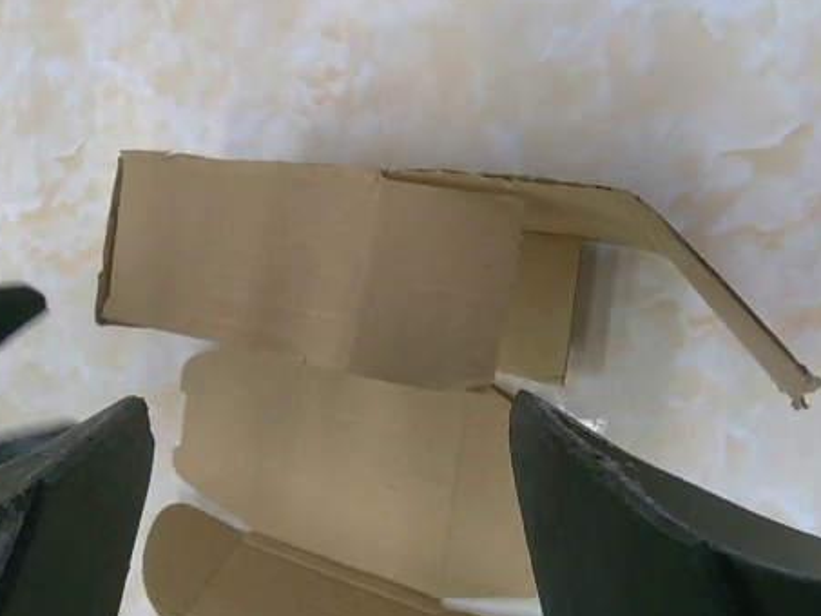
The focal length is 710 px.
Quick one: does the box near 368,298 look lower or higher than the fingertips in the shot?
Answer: In the shot, the box near 368,298 appears higher than the fingertips.
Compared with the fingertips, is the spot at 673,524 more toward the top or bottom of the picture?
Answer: The spot at 673,524 is nearer the bottom of the picture than the fingertips.
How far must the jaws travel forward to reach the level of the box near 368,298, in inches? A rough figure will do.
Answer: Close to 2in.
